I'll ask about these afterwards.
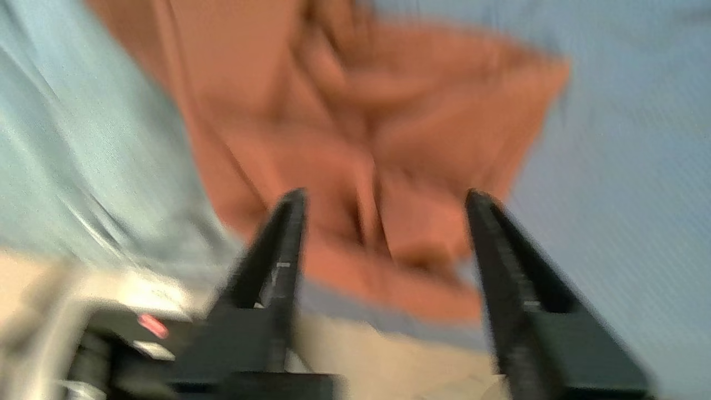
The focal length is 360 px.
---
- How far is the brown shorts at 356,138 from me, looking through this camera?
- 27.6 cm.
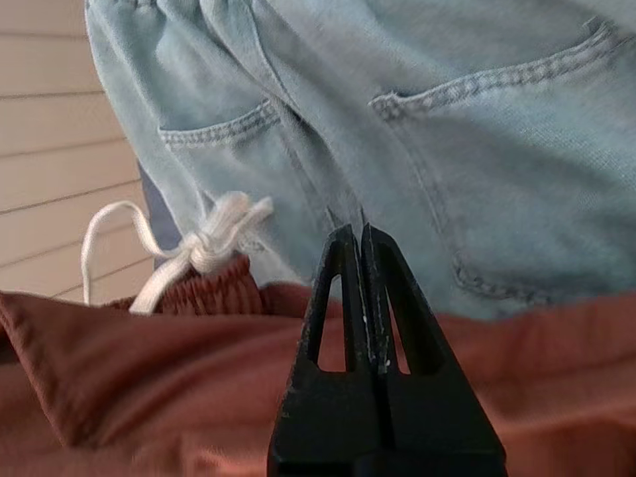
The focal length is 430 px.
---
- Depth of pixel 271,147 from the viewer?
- 27.5 cm.
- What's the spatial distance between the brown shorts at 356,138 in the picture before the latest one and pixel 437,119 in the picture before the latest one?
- 6.2 cm.
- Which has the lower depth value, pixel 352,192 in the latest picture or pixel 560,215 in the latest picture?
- Pixel 560,215 in the latest picture.
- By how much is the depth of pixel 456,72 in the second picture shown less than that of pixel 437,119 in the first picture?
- 7.7 cm.
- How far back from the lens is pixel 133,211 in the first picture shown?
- 29.5 cm.
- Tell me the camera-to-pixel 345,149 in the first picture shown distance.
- 26.9 cm.
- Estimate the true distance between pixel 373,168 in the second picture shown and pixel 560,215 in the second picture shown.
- 9.9 cm.
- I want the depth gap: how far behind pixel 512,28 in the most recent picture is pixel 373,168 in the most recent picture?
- 6.8 cm.
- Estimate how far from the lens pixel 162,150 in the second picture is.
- 32.6 cm.
